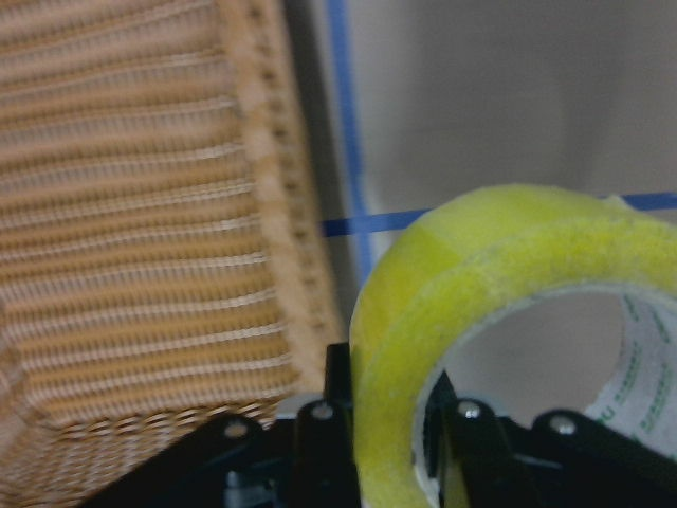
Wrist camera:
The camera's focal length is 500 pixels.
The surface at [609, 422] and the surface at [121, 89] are 27cm apart.
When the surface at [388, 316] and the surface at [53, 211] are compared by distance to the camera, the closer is the surface at [388, 316].
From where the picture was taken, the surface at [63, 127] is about 27cm away.
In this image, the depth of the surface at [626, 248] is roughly 10cm.
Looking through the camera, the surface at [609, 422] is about 17cm away.
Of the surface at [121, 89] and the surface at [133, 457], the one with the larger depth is the surface at [133, 457].
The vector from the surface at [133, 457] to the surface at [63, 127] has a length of 20cm.
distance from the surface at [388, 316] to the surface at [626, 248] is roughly 5cm
